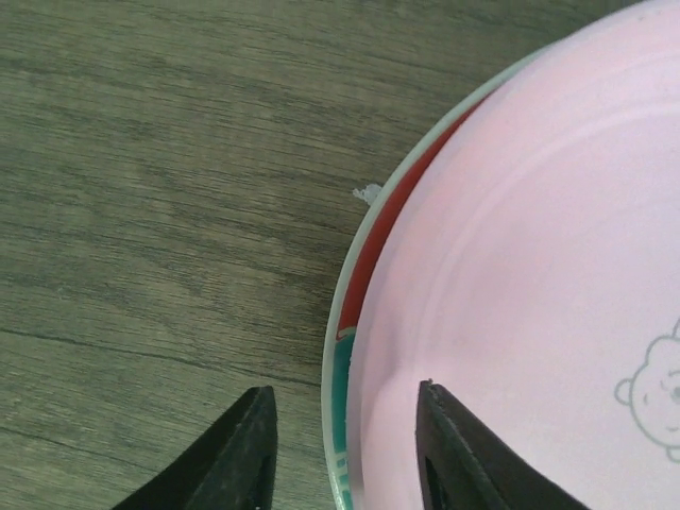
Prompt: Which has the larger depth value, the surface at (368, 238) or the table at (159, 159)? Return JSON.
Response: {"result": "table at (159, 159)"}

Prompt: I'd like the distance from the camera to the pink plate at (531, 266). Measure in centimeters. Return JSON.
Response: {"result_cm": 10.9}

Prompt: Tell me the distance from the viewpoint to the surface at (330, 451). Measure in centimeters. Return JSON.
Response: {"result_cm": 11.2}

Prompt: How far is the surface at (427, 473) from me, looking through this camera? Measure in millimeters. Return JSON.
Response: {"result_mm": 84}

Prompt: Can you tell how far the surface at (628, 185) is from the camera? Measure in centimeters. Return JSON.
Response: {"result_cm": 10.9}

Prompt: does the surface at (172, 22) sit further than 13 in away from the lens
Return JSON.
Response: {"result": false}

